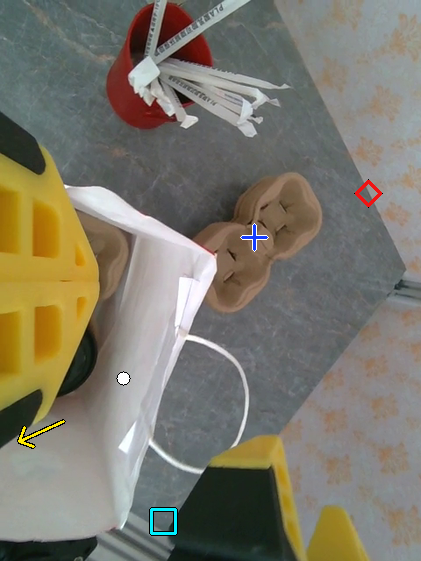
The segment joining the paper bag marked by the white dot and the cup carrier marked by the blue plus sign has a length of 24 cm.
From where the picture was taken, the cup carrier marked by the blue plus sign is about 46 cm away.
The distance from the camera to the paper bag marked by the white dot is 33 cm.
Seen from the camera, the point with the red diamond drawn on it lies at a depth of 67 cm.
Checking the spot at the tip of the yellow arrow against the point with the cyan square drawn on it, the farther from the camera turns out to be the point with the cyan square drawn on it.
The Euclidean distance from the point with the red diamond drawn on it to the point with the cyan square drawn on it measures 70 cm.
